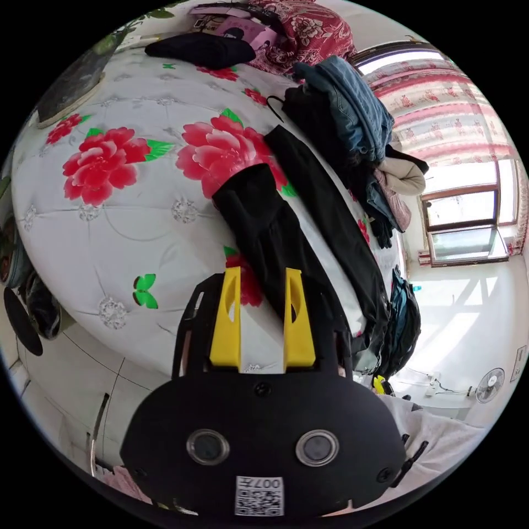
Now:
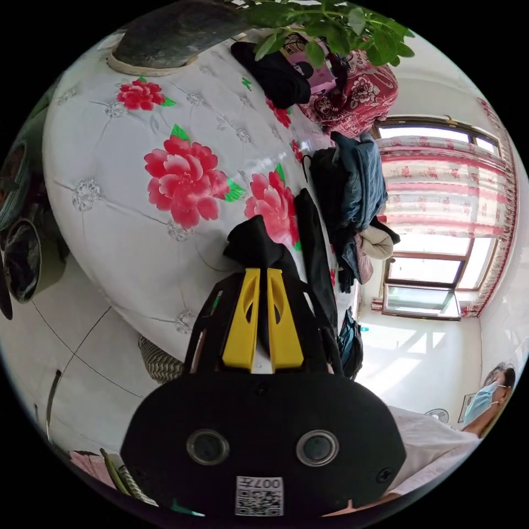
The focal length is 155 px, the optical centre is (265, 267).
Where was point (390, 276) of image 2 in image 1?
[430, 223]
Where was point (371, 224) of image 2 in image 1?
[388, 154]
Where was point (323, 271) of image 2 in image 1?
[344, 221]
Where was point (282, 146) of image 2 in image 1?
[229, 95]
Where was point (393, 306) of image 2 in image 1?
[441, 256]
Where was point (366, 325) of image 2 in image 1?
[418, 283]
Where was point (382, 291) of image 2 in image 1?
[427, 242]
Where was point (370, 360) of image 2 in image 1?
[428, 321]
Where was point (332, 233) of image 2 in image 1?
[344, 175]
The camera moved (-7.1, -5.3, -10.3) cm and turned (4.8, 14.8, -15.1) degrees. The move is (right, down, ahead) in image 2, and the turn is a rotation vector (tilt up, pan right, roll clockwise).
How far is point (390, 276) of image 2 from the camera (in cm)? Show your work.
Same point in image 1: (430, 223)
Lens distortion: too large to triangulate
Depth by eye ≈ 197.3 cm
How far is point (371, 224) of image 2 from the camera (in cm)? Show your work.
Same point in image 1: (388, 154)
Lens distortion: too large to triangulate
Depth by eye ≈ 61.5 cm
